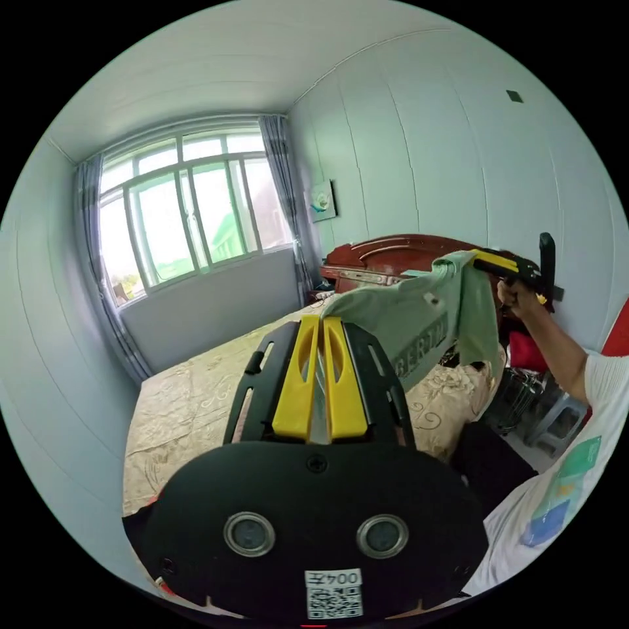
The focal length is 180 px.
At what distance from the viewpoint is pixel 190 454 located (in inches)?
27.09

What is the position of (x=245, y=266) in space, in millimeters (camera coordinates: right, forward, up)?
(-940, 2244, 697)

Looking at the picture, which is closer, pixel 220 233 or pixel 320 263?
pixel 220 233

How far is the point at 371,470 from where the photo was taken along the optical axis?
4.3cm

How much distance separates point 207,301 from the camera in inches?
81.19

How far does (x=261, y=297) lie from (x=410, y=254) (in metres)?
1.911

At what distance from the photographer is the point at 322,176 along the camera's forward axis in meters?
1.864

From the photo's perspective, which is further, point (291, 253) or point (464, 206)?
point (291, 253)

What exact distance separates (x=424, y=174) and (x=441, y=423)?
169.6cm

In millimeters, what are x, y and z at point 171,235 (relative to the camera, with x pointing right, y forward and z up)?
(-1815, 1714, 1055)

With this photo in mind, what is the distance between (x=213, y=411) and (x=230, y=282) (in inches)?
65.78

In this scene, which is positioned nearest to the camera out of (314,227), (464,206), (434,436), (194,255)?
(434,436)

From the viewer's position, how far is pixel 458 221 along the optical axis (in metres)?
1.012

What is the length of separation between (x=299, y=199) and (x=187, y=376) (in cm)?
254.3

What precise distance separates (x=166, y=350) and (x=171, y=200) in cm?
190.4

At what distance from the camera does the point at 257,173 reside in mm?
2023

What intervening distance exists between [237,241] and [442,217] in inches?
92.53

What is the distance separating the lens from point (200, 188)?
170.9 cm

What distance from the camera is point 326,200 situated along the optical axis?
2011 mm

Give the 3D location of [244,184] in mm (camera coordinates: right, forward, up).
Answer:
(-986, 1965, 1829)

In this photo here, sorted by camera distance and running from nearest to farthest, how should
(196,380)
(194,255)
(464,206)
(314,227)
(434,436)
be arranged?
(434,436) < (464,206) < (196,380) < (194,255) < (314,227)

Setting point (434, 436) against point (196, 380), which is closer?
point (434, 436)

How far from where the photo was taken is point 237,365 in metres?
1.373
